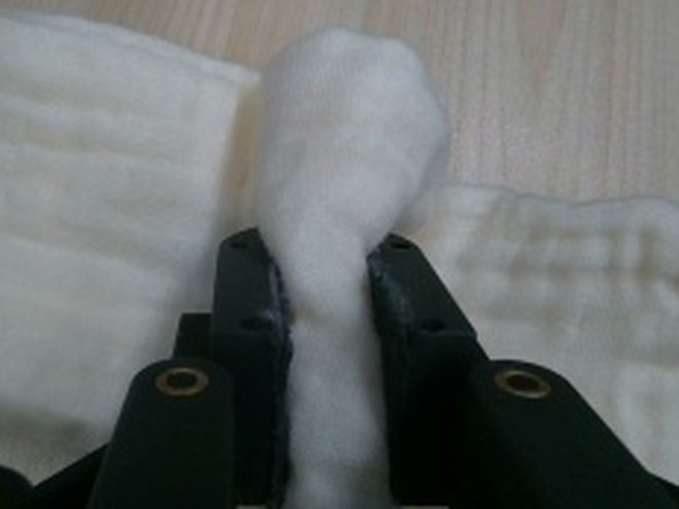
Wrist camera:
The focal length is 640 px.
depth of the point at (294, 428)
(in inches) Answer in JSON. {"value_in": 3.2}
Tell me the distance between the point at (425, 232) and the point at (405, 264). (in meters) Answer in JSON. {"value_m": 0.017}
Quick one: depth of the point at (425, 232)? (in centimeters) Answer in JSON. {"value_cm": 10.8}
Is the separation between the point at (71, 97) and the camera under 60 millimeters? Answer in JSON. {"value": false}
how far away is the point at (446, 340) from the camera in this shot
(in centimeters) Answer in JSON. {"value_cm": 7.6}
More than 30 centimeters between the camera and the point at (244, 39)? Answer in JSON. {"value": false}
